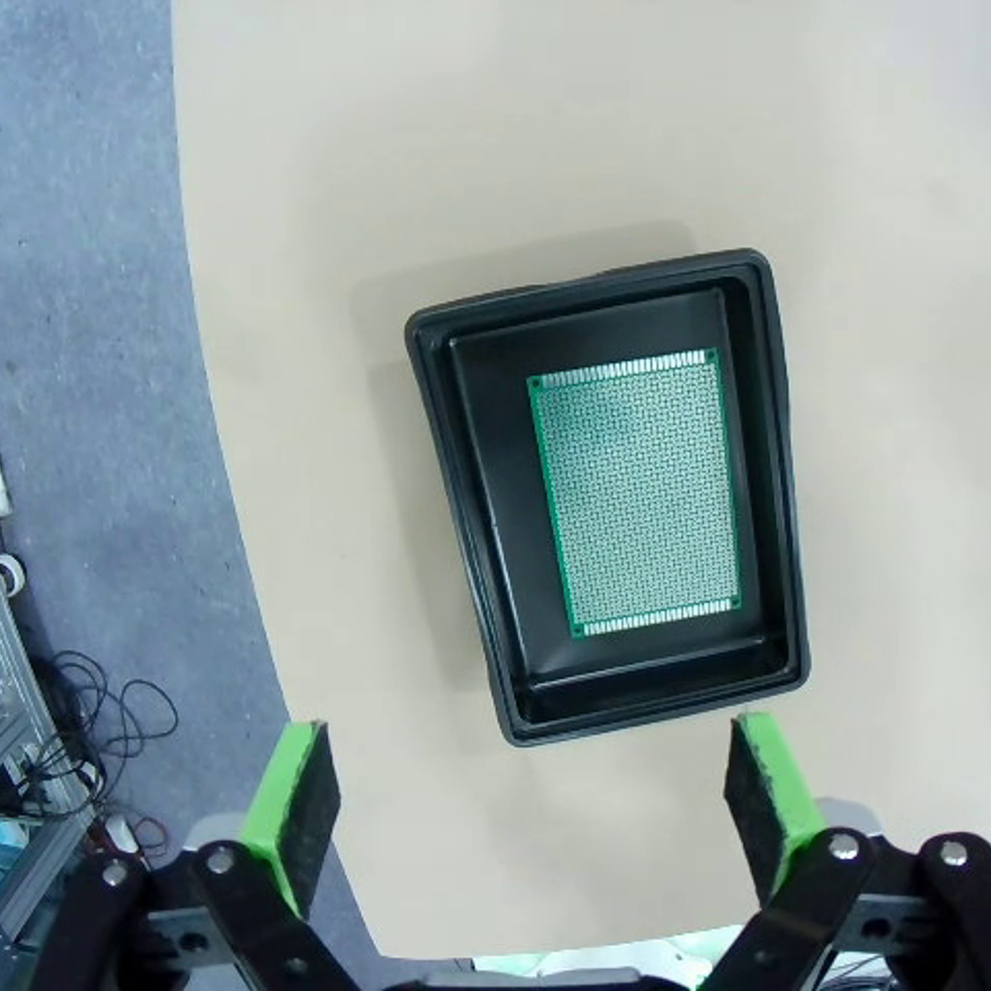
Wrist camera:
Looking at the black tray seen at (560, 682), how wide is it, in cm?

Around 13.3 cm, I'd say.

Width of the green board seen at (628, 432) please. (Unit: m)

Approximately 0.078 m.

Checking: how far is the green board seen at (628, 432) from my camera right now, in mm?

About 304 mm from the camera.

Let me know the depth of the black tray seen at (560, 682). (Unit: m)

Its depth is about 0.336 m.

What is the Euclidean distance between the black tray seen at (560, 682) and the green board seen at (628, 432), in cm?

It's about 11.9 cm.

